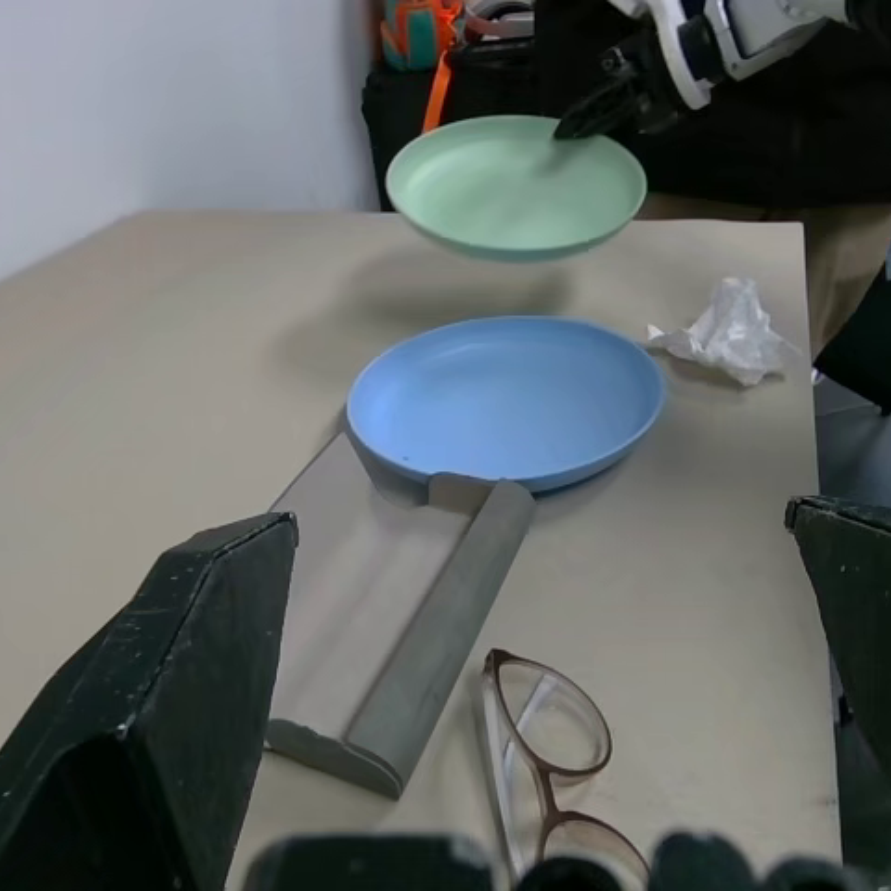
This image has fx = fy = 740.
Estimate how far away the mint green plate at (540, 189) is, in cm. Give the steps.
Real span ≈ 18.2 cm
Endpoints: (388, 189), (645, 189)
Span in pixels = 645 − 388 = 257 px
Depth = focal length × real span / span in pixels = 740 × 18.2 / 257 = 52.4 cm
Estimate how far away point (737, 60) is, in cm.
43.0
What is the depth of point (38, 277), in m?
0.67
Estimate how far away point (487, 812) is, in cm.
24.6
